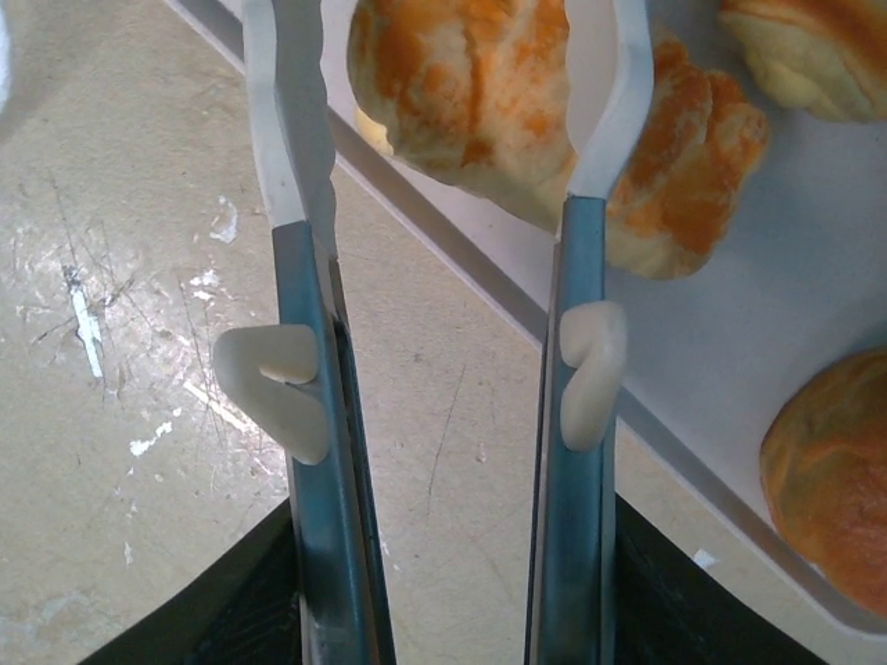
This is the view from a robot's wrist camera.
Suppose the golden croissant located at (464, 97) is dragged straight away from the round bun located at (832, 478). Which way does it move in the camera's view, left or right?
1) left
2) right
1
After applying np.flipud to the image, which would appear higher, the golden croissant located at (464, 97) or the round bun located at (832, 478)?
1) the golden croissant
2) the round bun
2
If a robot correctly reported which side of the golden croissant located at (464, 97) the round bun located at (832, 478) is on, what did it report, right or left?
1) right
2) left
1
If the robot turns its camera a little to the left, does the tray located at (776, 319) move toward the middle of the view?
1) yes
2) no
2
